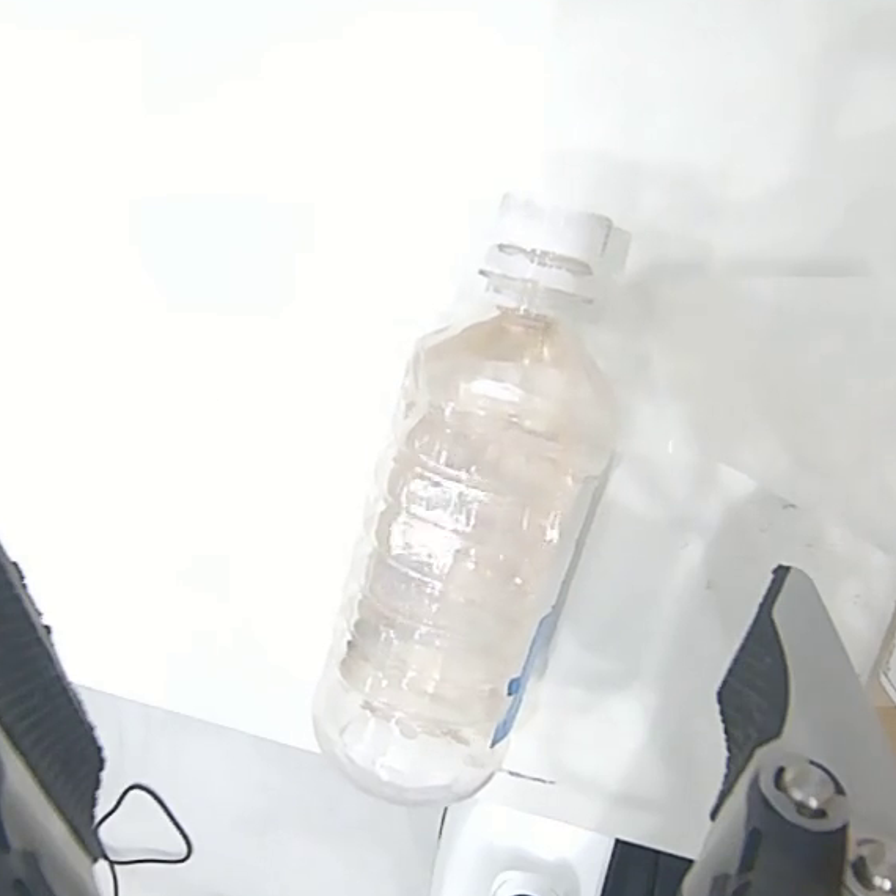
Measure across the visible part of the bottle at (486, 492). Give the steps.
Actual size ≈ 17.4 cm
Edge pixels: (401, 800), (565, 211)
Size in pixels = sqrt((565 - 401)^2 + (800 - 211)^2) = 611 px
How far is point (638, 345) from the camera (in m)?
0.23
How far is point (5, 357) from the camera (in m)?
0.29
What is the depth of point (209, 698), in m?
0.33
